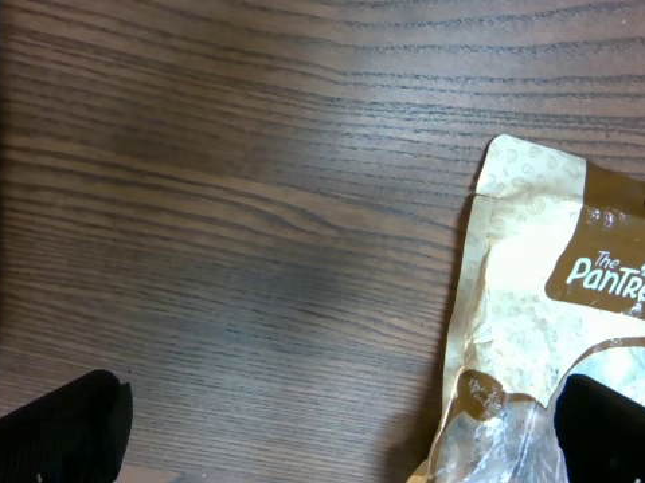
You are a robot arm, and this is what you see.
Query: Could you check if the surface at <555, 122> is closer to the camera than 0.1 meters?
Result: No
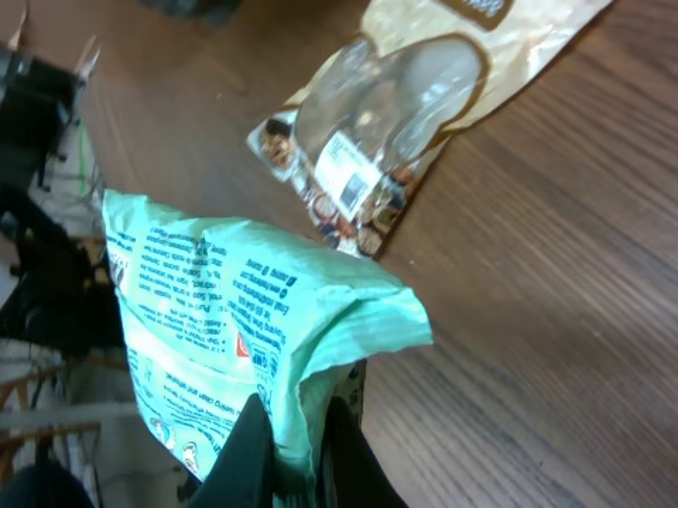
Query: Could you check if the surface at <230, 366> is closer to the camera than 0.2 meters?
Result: Yes
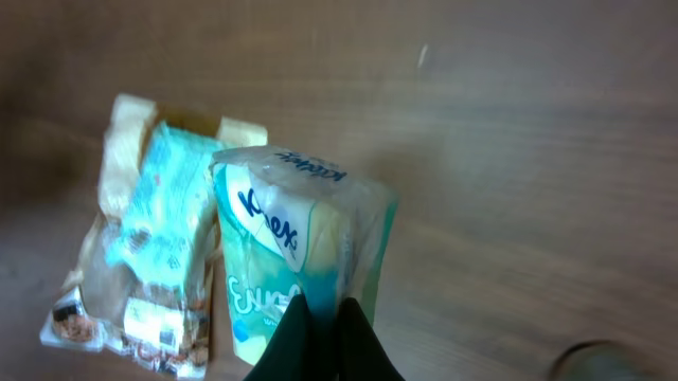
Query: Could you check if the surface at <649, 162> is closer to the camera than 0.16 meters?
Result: No
